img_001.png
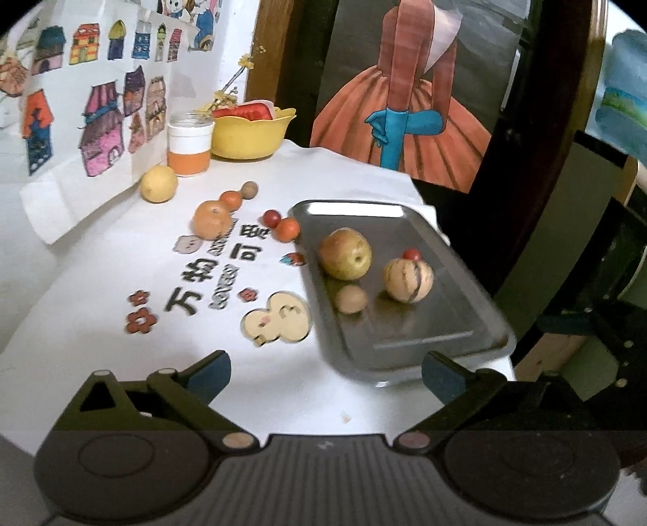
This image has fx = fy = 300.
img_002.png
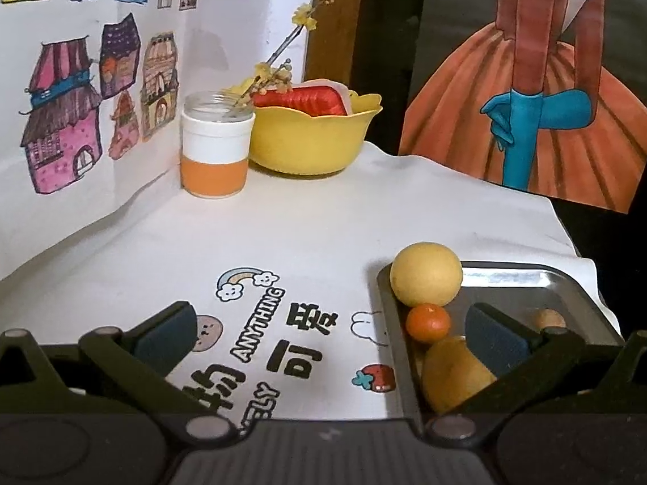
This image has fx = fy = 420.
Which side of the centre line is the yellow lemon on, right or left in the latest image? right
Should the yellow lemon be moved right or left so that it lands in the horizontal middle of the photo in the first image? right
